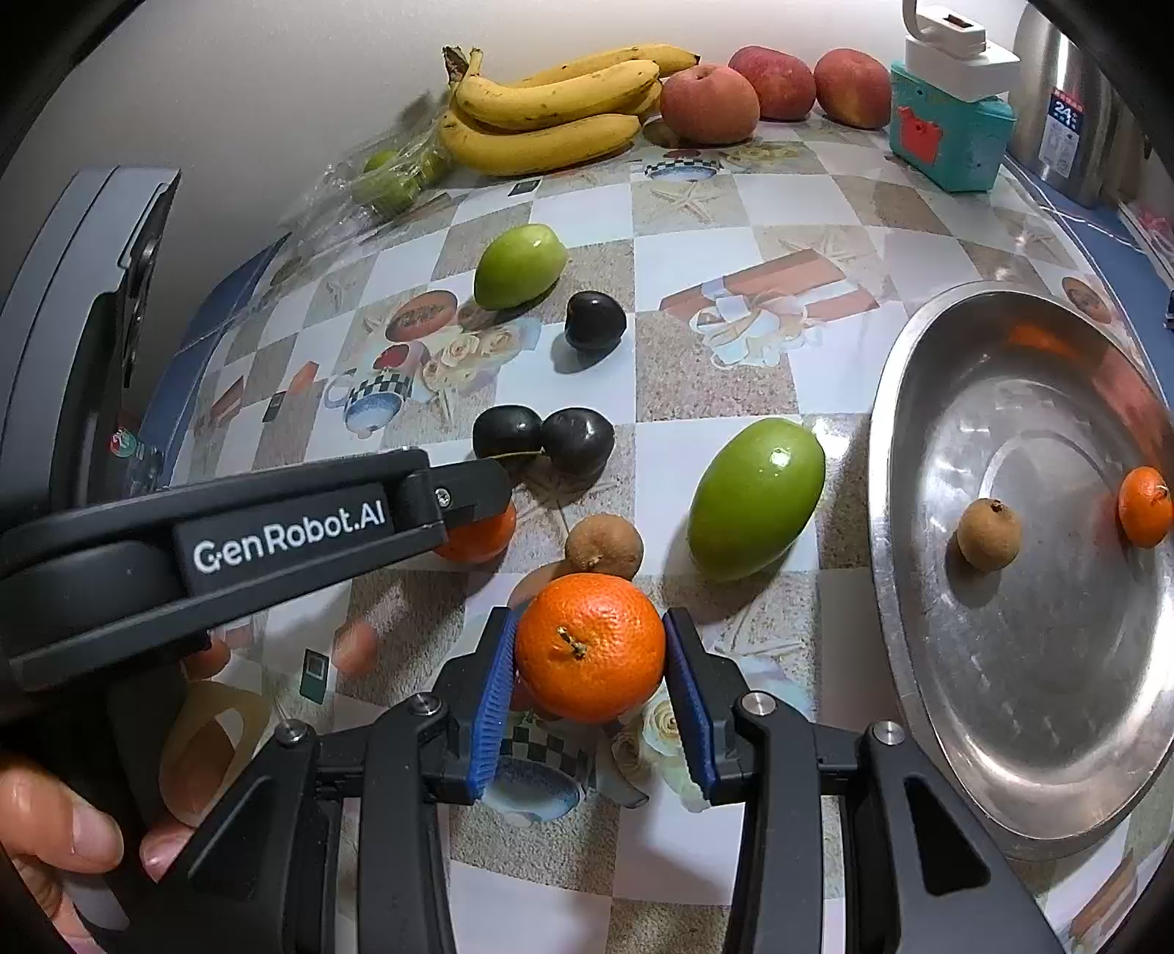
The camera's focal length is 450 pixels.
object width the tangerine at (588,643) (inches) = 1.5
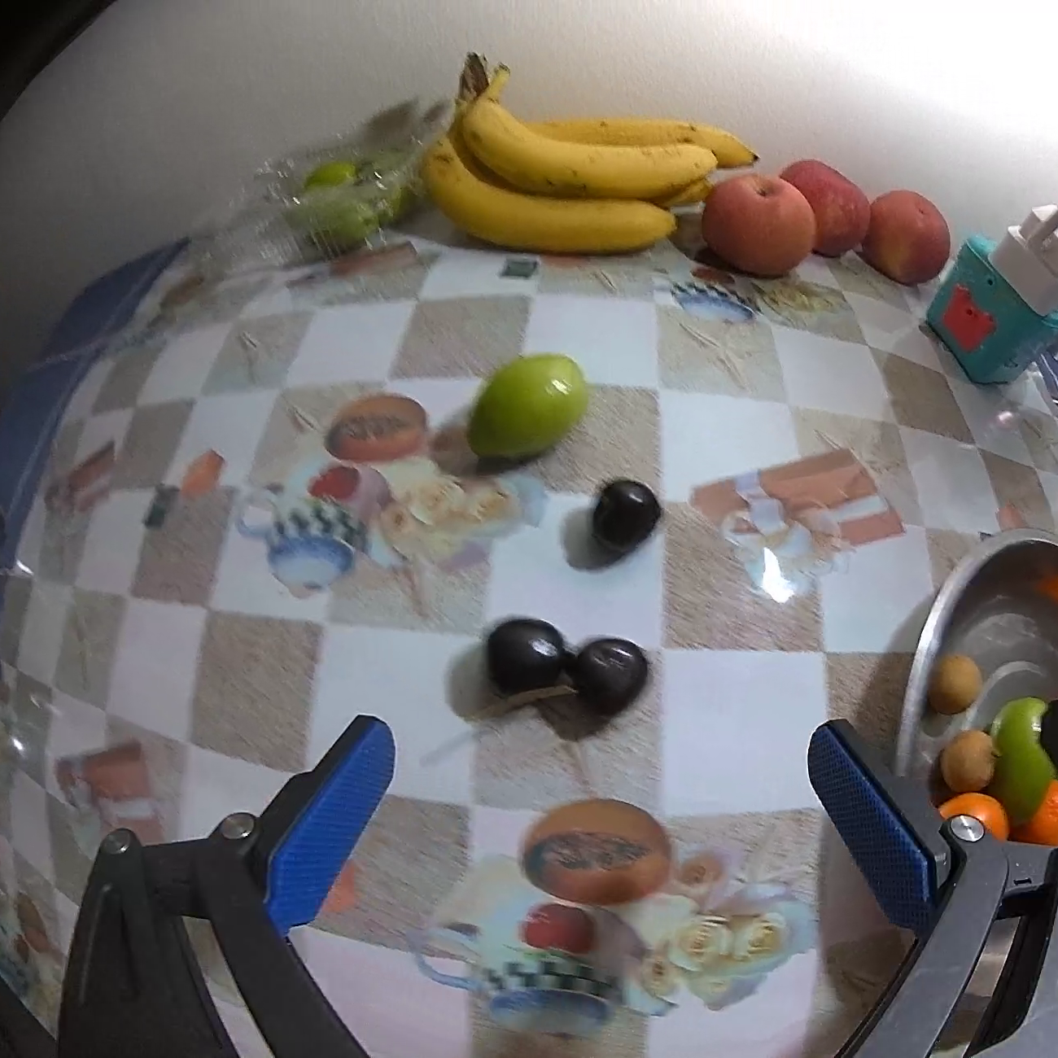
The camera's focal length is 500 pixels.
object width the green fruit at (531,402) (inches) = 1.8
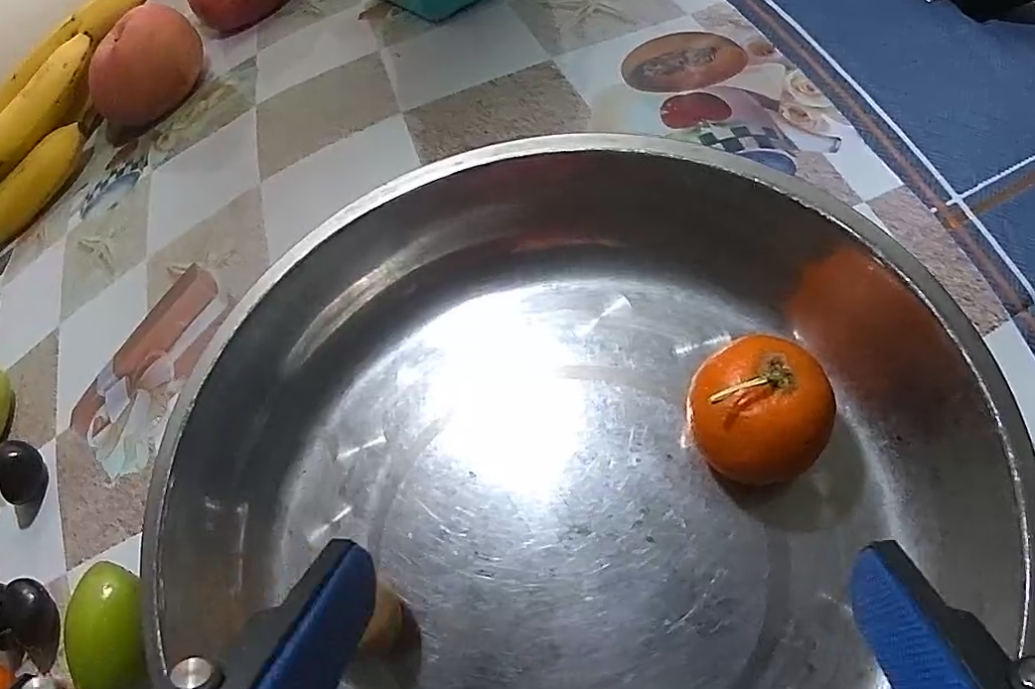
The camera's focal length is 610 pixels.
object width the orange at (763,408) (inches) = 1.4
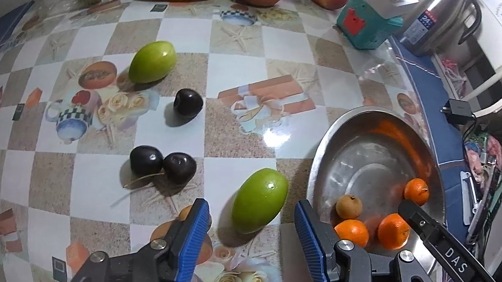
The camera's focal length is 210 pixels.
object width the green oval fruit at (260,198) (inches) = 1.4
